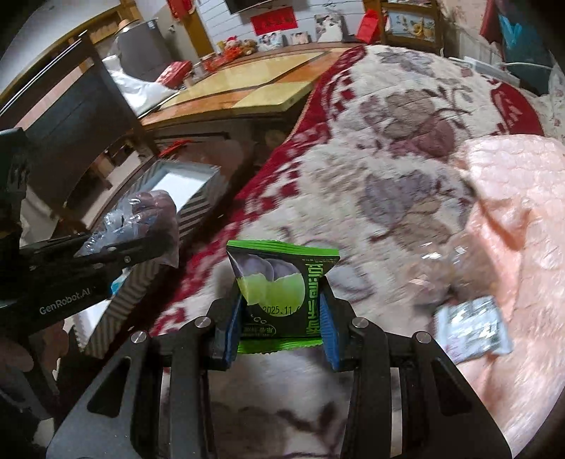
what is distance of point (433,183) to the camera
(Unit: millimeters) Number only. 230
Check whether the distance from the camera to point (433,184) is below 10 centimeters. nope
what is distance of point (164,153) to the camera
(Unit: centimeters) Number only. 45.4
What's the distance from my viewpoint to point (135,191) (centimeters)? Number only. 36.7
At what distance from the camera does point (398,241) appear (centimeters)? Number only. 20.2
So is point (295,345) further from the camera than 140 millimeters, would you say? nope
